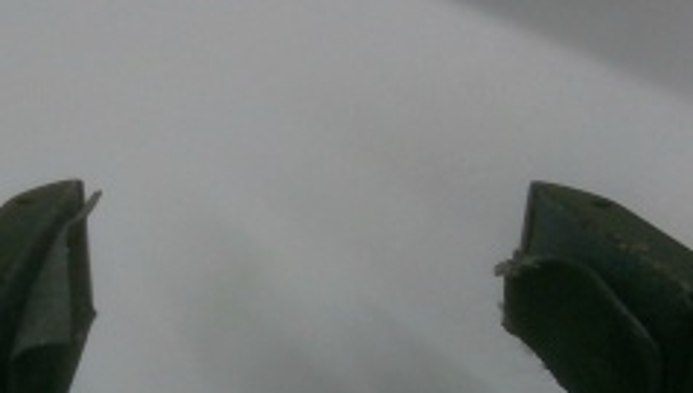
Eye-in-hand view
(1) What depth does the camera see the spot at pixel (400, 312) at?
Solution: Somewhere near 14.1cm.
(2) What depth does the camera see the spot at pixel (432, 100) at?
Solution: Somewhere near 17.7cm.
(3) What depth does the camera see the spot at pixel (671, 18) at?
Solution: Somewhere near 19.3cm.
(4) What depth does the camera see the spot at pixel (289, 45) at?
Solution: Somewhere near 19.1cm.
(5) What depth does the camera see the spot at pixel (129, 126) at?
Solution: Somewhere near 17.3cm.
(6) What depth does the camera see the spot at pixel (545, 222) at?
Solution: Somewhere near 9.6cm.
